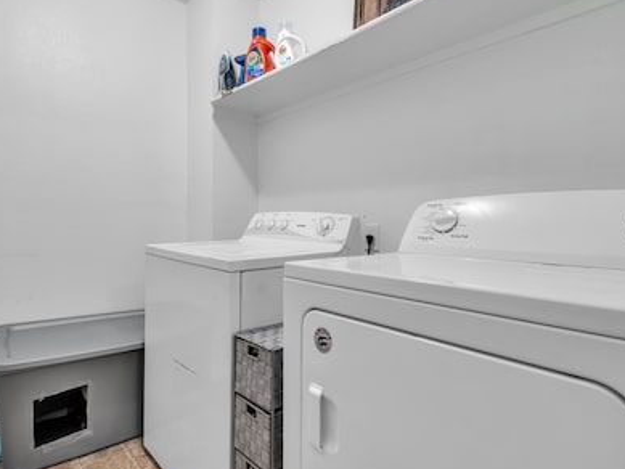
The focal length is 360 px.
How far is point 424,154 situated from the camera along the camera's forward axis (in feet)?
4.86

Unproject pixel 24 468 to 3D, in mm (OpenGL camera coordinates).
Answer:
(-1165, -935, -1383)

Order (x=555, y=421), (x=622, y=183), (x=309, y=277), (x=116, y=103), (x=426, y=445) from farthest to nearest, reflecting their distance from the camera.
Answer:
1. (x=116, y=103)
2. (x=622, y=183)
3. (x=309, y=277)
4. (x=426, y=445)
5. (x=555, y=421)

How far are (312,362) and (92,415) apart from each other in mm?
1323

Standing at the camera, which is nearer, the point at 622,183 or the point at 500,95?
the point at 622,183

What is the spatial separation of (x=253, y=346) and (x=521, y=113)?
44.5 inches

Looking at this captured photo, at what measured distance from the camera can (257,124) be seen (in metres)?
2.20

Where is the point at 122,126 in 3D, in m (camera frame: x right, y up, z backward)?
(-1.08, 0.62, -1.92)

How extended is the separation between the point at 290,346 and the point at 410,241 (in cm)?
52

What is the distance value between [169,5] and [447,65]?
173 centimetres

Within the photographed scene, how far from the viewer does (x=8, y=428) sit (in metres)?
1.34

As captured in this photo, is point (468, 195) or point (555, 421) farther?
point (468, 195)

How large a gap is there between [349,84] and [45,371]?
1814 millimetres

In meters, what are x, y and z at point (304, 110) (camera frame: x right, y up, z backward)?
(-0.06, 0.67, -1.92)

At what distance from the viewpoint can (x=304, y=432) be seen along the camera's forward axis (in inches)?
34.0

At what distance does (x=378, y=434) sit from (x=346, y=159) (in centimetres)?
125

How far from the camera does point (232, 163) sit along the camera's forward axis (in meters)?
2.07

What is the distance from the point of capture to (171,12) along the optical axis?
2.10 metres

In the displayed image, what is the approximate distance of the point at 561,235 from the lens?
96cm

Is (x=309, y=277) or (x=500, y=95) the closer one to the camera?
(x=309, y=277)

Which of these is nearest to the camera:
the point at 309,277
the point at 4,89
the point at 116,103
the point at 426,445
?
the point at 426,445

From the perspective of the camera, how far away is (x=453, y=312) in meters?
0.64

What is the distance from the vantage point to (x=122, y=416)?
1.64m
